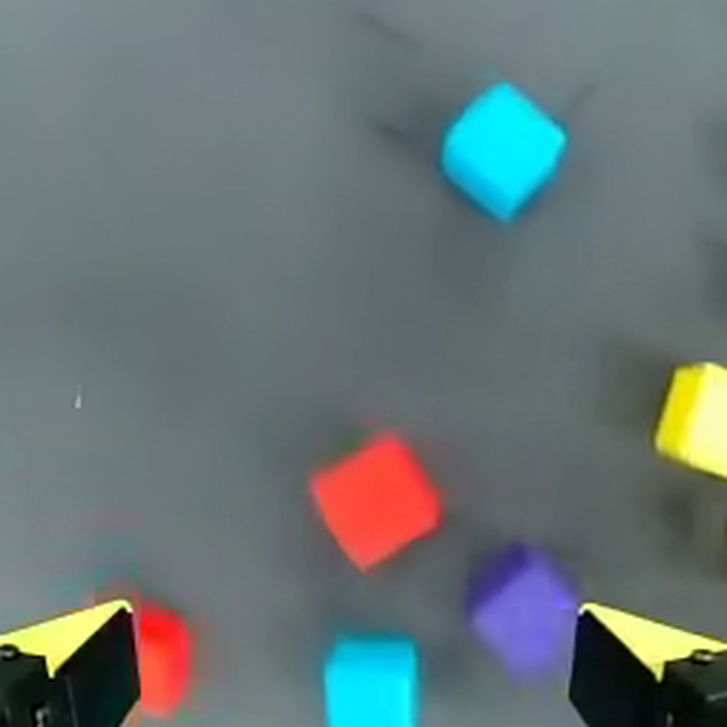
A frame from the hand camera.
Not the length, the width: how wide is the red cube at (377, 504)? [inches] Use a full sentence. Width-wise, the red cube at (377, 504) comes in at 1.4in.
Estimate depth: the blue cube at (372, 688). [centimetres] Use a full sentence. Along the camera's viewing axis, the blue cube at (372, 688) is 17.8cm out.
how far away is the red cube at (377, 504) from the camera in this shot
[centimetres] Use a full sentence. The distance between the lens and the red cube at (377, 504) is 19.3cm.
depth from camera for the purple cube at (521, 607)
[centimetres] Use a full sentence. From the lens, the purple cube at (521, 607) is about 18.3cm away.
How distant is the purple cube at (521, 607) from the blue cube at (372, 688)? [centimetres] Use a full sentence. The distance of the blue cube at (372, 688) from the purple cube at (521, 607) is about 5.5cm.
